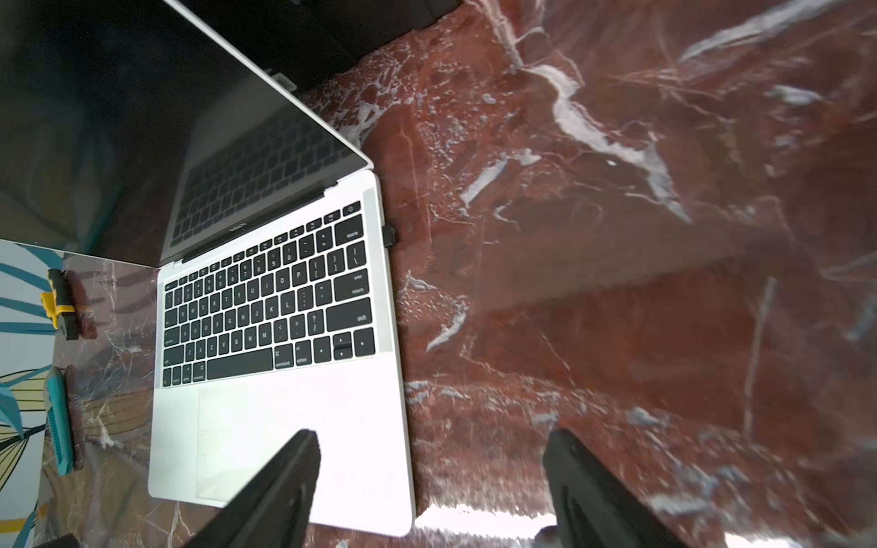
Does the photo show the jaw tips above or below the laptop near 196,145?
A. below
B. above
A
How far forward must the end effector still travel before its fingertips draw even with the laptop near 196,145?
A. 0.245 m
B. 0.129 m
B
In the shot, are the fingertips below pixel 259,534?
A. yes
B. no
B
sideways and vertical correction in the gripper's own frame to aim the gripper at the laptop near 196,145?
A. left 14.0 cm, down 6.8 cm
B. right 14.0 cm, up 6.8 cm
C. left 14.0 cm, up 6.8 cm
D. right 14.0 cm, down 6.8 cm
C
